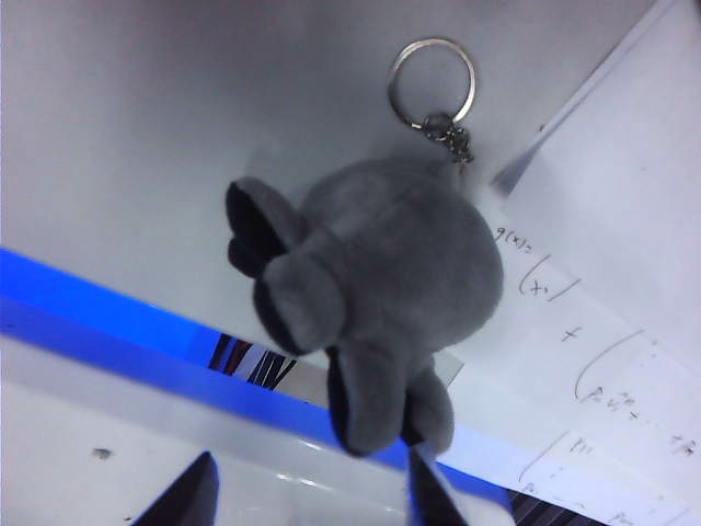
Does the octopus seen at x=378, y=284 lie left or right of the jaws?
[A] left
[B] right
B
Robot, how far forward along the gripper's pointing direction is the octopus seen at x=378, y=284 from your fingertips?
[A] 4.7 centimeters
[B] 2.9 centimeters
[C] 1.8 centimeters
B
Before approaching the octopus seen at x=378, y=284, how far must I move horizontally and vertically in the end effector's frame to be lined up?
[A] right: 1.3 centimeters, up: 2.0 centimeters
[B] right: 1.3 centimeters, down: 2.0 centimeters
A
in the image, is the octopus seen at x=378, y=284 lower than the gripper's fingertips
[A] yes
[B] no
B
